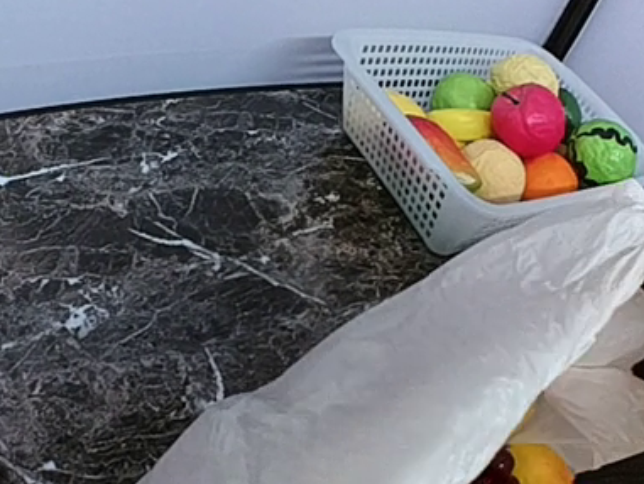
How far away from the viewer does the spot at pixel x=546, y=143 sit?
0.548 m

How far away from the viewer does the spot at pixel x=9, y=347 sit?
0.358 m

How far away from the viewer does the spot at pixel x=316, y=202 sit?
0.539 m

